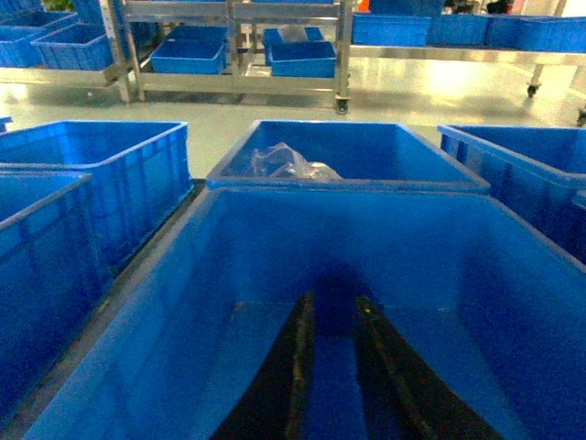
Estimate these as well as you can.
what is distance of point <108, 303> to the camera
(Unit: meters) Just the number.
0.489
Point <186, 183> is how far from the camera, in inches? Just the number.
34.4
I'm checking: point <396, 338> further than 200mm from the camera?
no
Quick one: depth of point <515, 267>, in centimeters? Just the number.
35.0
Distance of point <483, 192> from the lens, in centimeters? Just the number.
43.8
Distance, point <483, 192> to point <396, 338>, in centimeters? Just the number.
41.2
